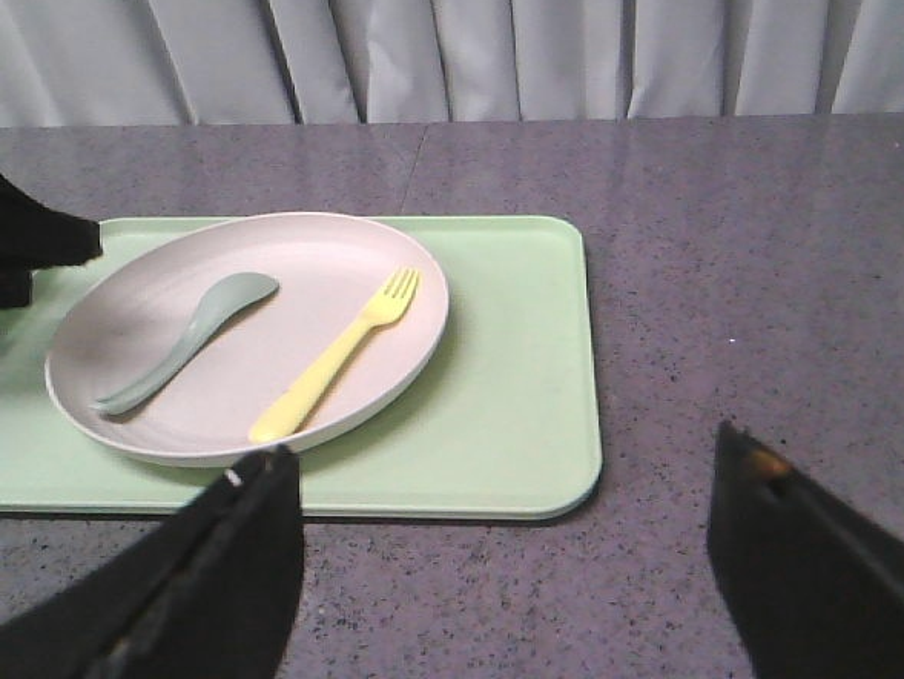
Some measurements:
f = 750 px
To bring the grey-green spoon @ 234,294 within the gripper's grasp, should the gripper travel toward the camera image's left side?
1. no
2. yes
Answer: 2
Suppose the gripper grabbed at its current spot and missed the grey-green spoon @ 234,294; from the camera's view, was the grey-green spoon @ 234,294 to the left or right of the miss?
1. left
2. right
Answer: 1
